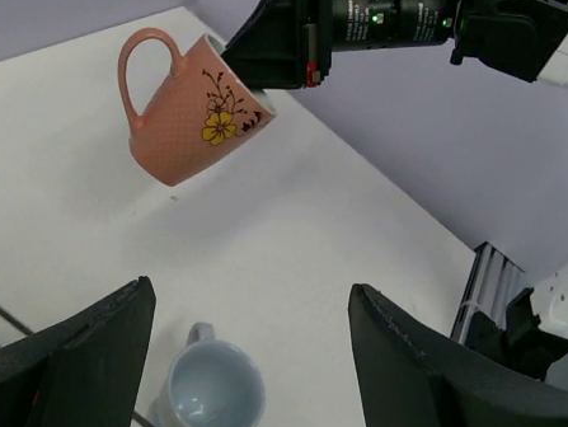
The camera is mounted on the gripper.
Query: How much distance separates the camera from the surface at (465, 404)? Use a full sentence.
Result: The distance from the camera to the surface at (465, 404) is 6.5 cm.
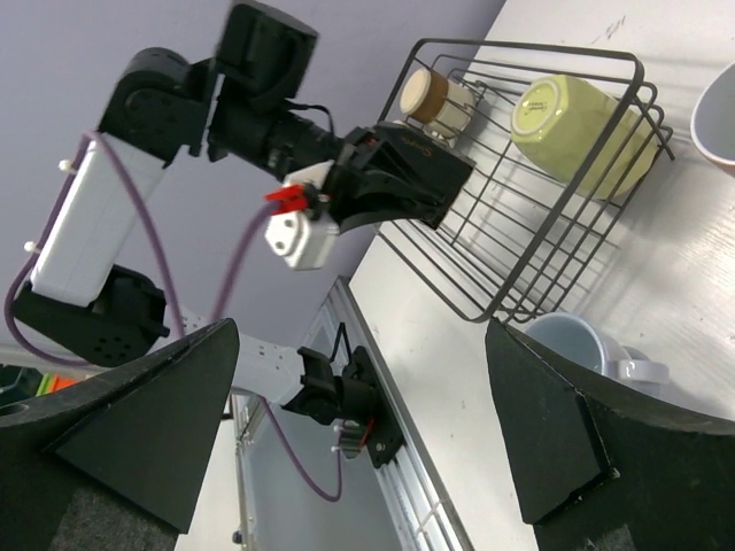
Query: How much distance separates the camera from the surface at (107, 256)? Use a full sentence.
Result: The distance from the camera to the surface at (107, 256) is 40.6 cm.
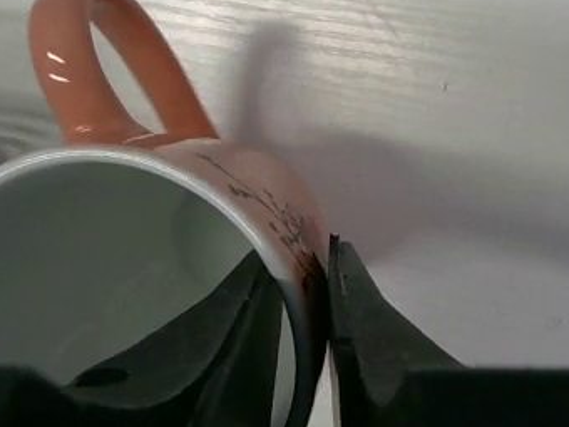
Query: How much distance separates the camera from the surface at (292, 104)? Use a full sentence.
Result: The distance from the camera to the surface at (292, 104) is 21.6 cm.
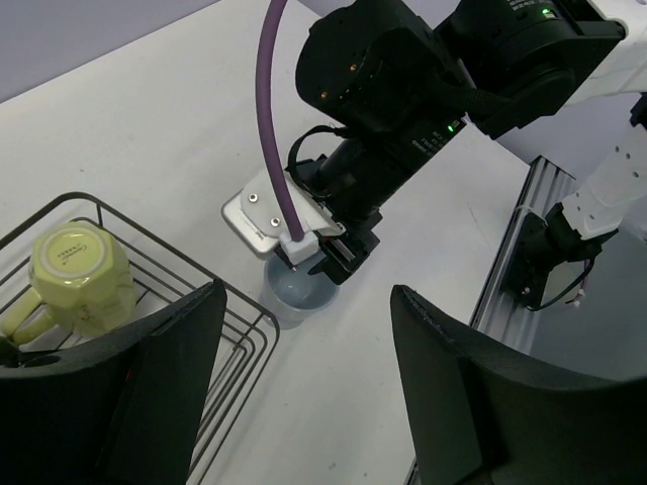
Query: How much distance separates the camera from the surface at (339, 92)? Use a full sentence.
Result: The distance from the camera to the surface at (339, 92) is 21.3 cm.
